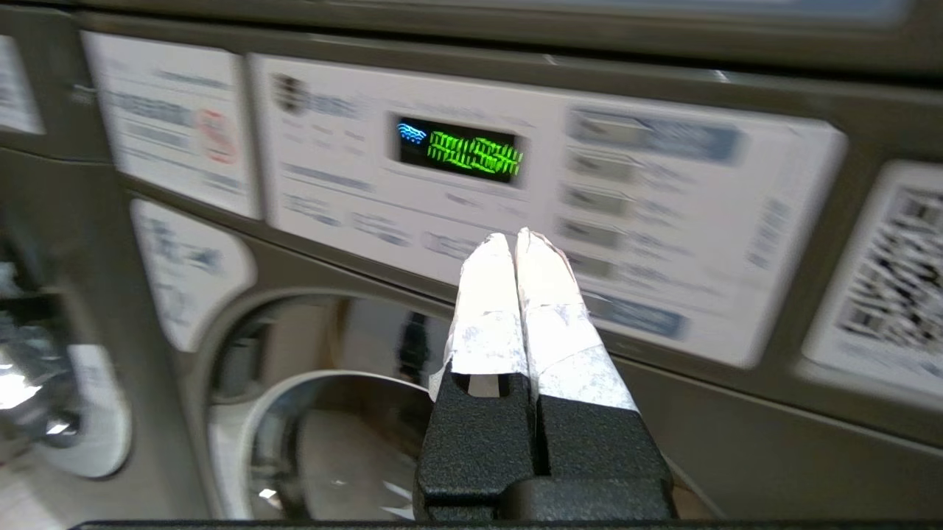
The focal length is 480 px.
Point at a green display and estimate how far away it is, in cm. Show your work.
Pixel: (461, 151)
Endpoints: (454, 173), (462, 126)
Span in pixels = √((462 − 454)² + (173 − 126)²) = 48 px
True span ≈ 2.4 cm
Depth = focal length × true span / span in pixels = 480 × 2.4 / 48 = 24.0 cm
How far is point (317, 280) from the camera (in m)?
0.326
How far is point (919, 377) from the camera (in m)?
0.184
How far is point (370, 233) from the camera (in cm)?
29.2
